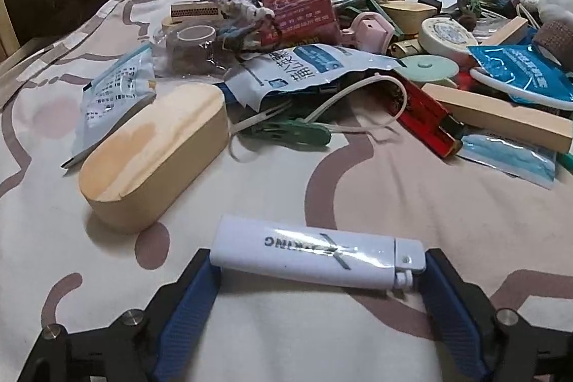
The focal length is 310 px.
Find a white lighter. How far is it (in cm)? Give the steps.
Pixel: (317, 253)
Edge pixels: (315, 284), (322, 229)
Span in the image = sqrt((322 - 315)**2 + (284 - 229)**2) = 55 px
True span ~ 1.9 cm
Depth = focal length * true span / span in the image = 310 * 1.9 / 55 = 10.7 cm
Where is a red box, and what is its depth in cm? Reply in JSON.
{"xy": [302, 5], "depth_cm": 20.4}
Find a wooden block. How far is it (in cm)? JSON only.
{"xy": [497, 117], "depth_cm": 14.4}
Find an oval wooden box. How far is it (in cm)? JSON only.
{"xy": [152, 156], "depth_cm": 11.3}
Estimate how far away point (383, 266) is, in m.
0.097
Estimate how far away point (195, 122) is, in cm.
13.0
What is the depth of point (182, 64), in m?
0.193
